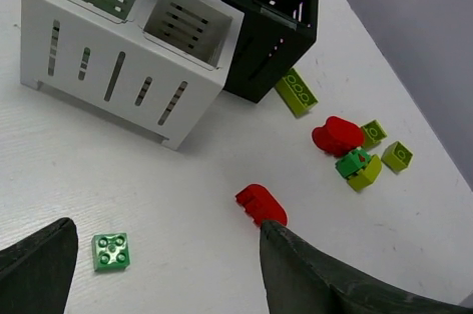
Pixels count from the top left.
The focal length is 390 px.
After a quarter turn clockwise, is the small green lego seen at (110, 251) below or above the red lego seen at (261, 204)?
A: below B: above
B

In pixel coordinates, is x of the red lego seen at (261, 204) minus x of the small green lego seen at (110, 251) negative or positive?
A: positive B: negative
A

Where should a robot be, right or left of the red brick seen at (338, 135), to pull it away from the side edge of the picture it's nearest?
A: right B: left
B

